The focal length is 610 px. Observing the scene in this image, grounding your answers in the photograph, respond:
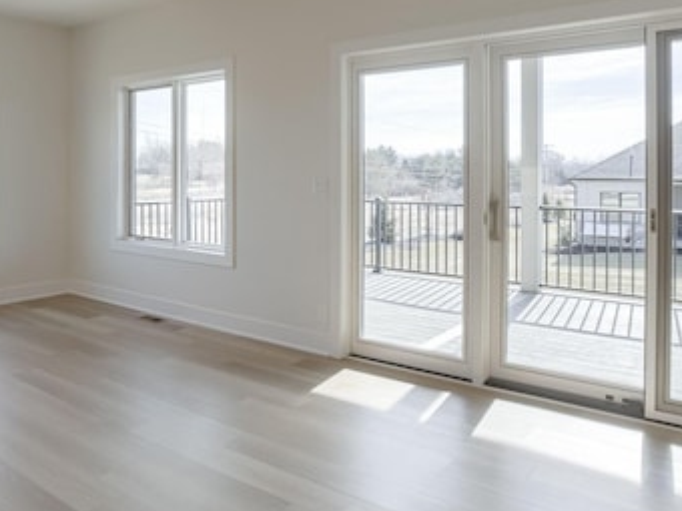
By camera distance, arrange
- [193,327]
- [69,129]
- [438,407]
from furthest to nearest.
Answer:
[69,129]
[193,327]
[438,407]

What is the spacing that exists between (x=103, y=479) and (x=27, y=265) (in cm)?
401

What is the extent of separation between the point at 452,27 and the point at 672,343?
2105mm

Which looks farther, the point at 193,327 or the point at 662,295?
the point at 193,327

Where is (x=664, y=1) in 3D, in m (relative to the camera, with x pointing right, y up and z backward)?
(1.57, 1.25, -2.96)

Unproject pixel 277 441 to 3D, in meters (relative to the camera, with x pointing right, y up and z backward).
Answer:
(-0.31, -0.87, -3.01)

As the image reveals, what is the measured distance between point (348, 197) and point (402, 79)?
885 millimetres

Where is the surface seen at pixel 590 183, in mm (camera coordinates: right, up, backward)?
(1386, 418, -3483)

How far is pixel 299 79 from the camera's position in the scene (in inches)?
169

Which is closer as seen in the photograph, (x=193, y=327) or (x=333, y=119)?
(x=333, y=119)

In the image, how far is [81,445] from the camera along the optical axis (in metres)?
2.88

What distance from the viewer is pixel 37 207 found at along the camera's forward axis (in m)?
5.91

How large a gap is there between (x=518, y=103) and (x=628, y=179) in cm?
74

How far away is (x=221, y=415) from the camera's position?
130 inches

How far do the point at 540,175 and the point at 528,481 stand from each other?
1733 millimetres

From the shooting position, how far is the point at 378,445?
300 centimetres

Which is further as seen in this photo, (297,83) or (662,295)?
(297,83)

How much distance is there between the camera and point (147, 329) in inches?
194

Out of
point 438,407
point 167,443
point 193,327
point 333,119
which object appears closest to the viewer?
point 167,443

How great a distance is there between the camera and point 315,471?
2734mm

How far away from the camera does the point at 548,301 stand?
377 cm

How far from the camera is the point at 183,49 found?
4.96m

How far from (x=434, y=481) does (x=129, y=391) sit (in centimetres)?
185
